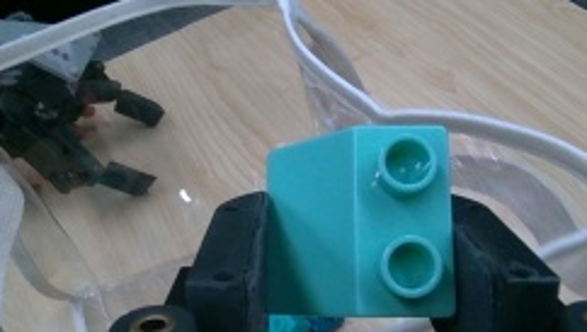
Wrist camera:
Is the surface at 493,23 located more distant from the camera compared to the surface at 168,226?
Yes
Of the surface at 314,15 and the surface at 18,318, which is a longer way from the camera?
The surface at 314,15
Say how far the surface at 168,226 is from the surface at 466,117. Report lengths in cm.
Roughly 28.7cm
